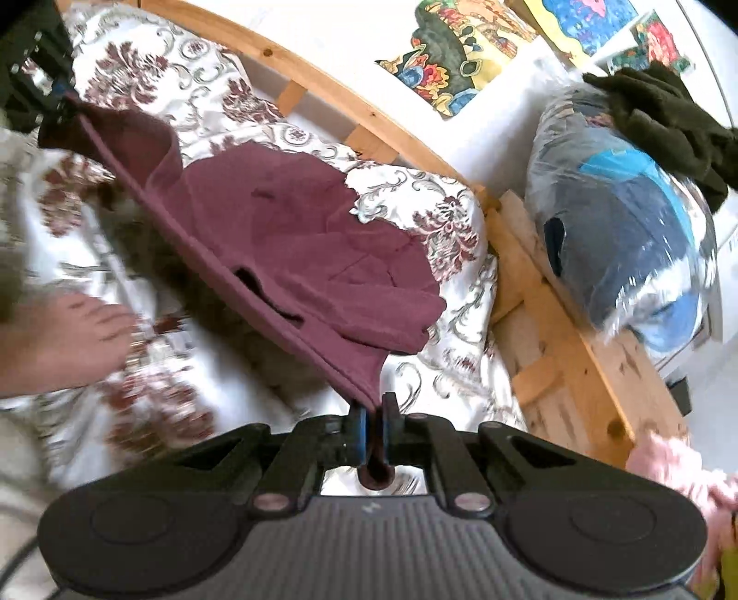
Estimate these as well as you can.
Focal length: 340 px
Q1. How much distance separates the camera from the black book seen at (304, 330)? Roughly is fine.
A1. I can't spot any black book.

Q2. Find the depth of point (577, 459). Roughly is fine.
A2. It's 66 mm away.

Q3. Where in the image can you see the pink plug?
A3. I don't see the pink plug anywhere in the frame.

Q4. The shiny white bedspread seen at (438, 369) vs point (450, 284): is the first one farther from the camera?
A4. no

